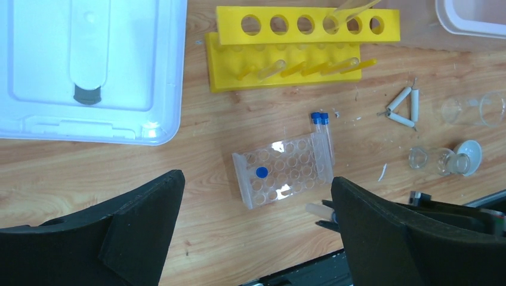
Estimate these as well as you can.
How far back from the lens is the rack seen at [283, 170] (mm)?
378 mm.
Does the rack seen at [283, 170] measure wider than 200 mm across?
No.
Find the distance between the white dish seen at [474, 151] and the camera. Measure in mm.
472 mm.
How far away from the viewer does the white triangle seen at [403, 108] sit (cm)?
44.5 cm.
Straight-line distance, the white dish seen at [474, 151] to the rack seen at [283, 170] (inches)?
14.9 in.
